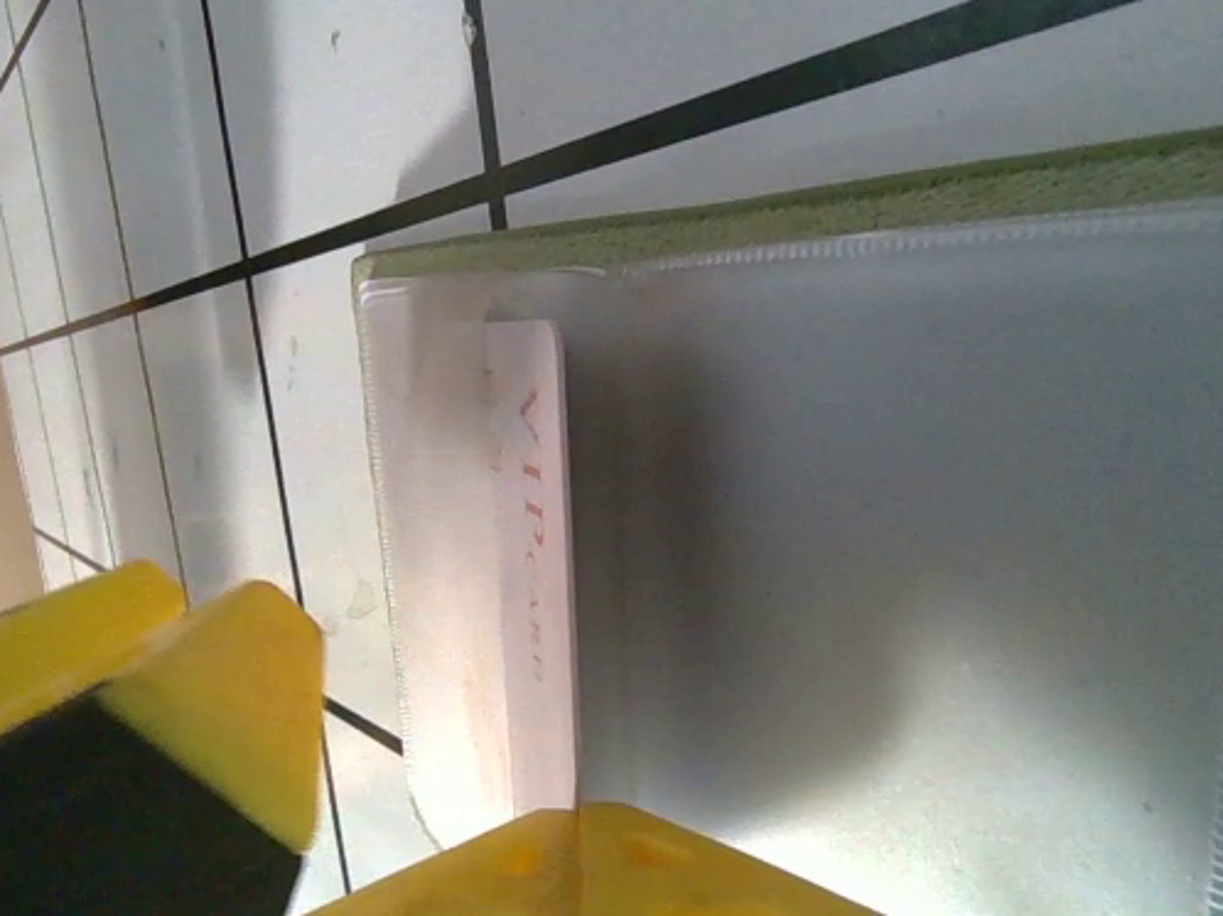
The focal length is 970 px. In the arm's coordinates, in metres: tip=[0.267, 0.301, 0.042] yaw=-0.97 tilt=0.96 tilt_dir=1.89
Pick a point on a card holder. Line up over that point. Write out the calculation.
Card holder: pixel (951, 644)
Where the gripper would land: (765, 777)
Gap right in the picture ≈ 0.021 m
Gap up in the picture ≈ 0.022 m
Picture right, in the arm's axes = (cos(yaw), sin(yaw)) = (cos(-0.97), sin(-0.97)) = (0.565, -0.825)
Picture up, in the arm's axes = (-sin(yaw), cos(yaw)) = (0.825, 0.565)
Move = gap right × picture right + gap up × picture up = 0.021 × (0.565, -0.825) + 0.022 × (0.825, 0.565) = (0.030, -0.005) m
New position = tip + move = (0.267, 0.301) + (0.030, -0.005) = (0.297, 0.296) m
Distance to move = √(0.030² + (-0.005)²) = 0.030 m
Lined up to begin with (within 0.02 m)? 0.030 ≥ 0.02, so no
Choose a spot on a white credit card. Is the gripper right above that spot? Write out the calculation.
White credit card: pixel (536, 553)
Where the gripper would land: (765, 777)
Gap right in the picture ≈ -0.022 m
Gap up in the picture ≈ 0.024 m
Picture right, in the arm's axes = (cos(yaw), sin(yaw)) = (cos(-0.97), sin(-0.97)) = (0.565, -0.825)
Picture up, in the arm's axes = (-sin(yaw), cos(yaw)) = (0.825, 0.565)
Move = gap right × picture right + gap up × picture up = -0.022 × (0.565, -0.825) + 0.024 × (0.825, 0.565) = (0.007, 0.032) m
New position = tip + move = (0.267, 0.301) + (0.007, 0.032) = (0.274, 0.333) m
Distance to move = √(0.007² + 0.032²) = 0.033 m
Lined up (within 0.02 m)? 0.033 ≥ 0.02, so no
